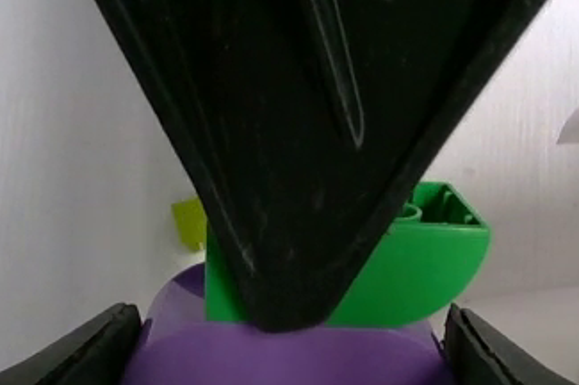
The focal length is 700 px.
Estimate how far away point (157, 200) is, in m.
0.337
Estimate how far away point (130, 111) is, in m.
0.336
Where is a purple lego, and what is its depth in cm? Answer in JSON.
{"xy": [334, 378], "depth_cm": 12.4}
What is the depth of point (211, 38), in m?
0.089
